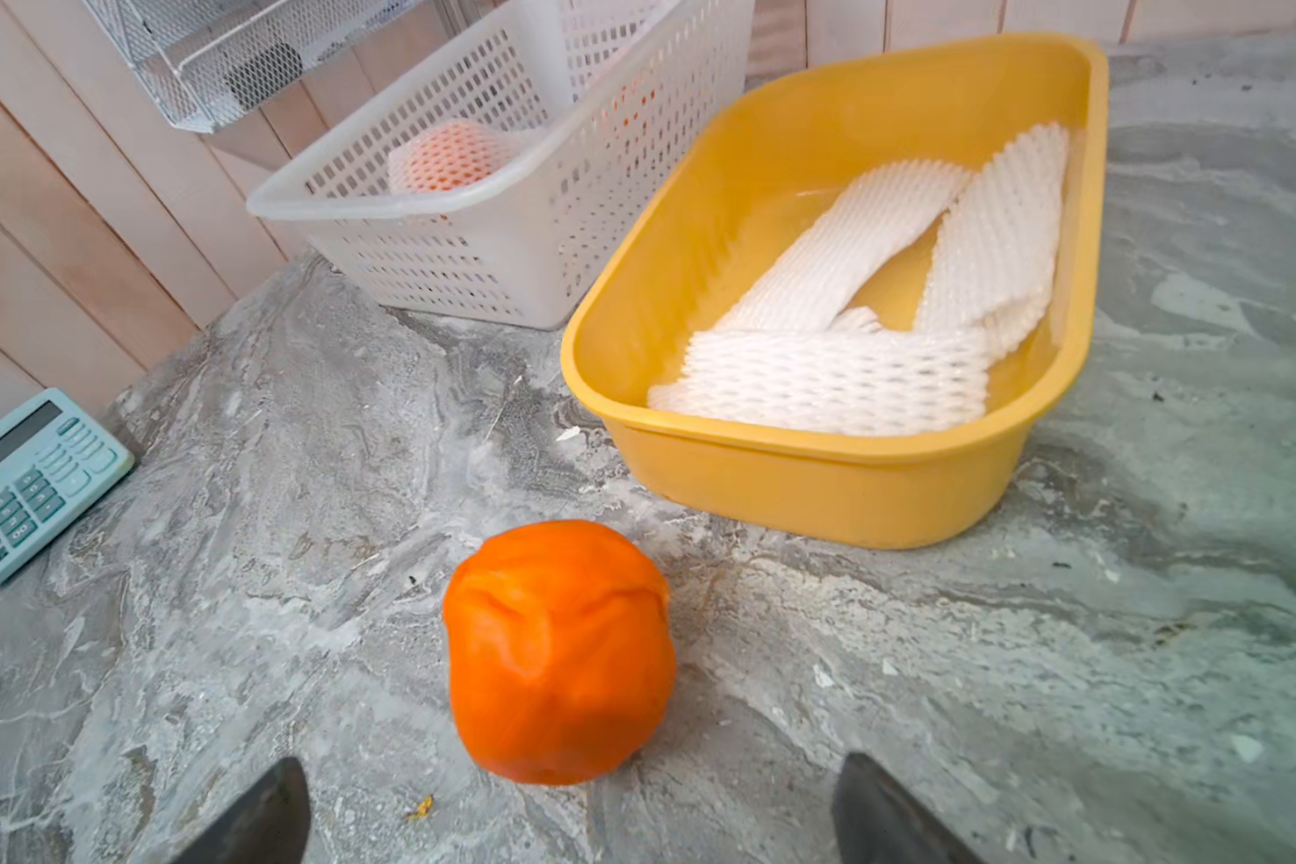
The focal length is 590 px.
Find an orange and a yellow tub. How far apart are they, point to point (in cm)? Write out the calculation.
Orange: pixel (555, 606), depth ≈ 15.6 cm
Yellow tub: pixel (889, 493), depth ≈ 17.1 cm
Gap across the image ≈ 10.0 cm
Depth gap = 17.1 − 15.6 = 1.5 cm
Total distance = √(gap across the image² + depth gap²) = √(10.0² + 1.5²) = 10.1 cm
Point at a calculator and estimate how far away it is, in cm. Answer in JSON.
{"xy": [46, 459], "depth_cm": 46.4}
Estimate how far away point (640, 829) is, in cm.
17.7
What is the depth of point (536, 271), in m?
0.320
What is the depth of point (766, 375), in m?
0.221
